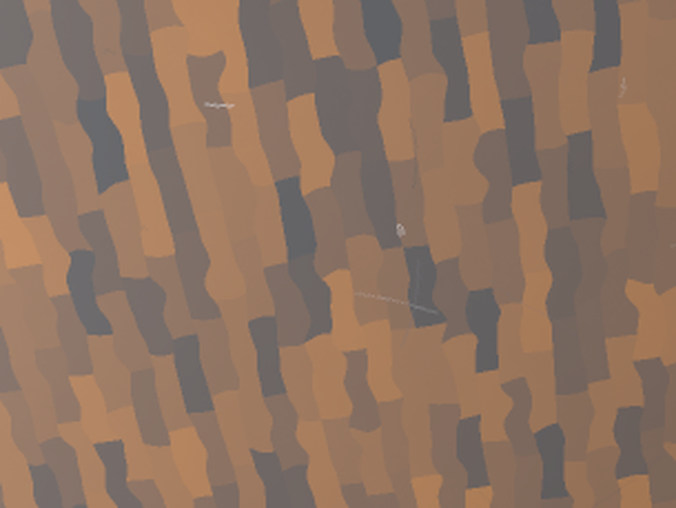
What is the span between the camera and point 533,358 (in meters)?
0.442

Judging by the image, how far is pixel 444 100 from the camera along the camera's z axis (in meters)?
0.401

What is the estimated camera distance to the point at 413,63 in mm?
396

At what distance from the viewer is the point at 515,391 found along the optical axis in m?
0.447

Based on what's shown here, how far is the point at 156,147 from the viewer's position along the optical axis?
0.404 m

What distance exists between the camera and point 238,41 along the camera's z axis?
15.39 inches

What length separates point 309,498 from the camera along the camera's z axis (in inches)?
18.26

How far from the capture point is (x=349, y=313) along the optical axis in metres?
0.432
